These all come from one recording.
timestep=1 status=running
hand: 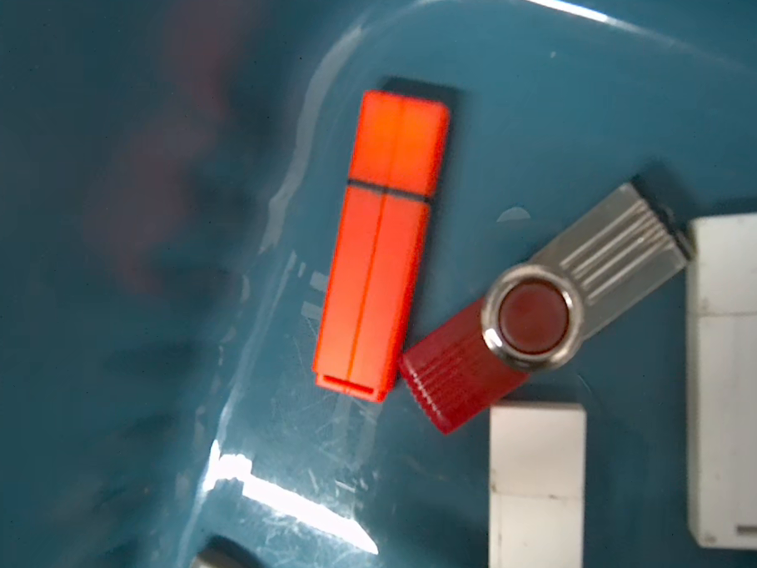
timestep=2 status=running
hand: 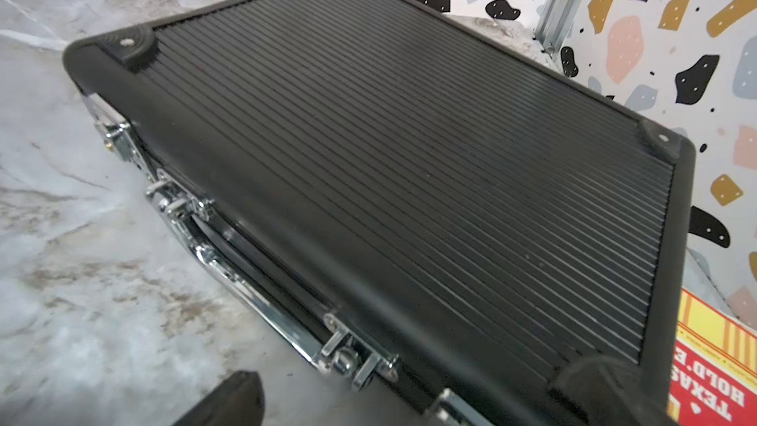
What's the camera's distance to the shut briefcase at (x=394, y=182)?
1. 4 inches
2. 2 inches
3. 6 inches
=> 3
